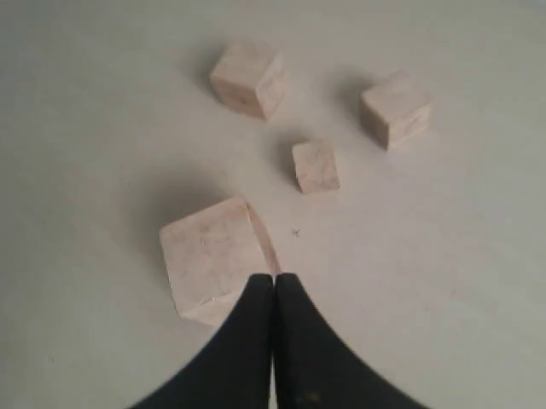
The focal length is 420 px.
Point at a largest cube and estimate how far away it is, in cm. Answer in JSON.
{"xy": [214, 268], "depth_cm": 32.7}
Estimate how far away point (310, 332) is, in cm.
8.5
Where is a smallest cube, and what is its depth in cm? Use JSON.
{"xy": [316, 166], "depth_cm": 40.2}
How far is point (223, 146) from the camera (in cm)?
48.8
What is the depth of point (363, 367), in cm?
7.3
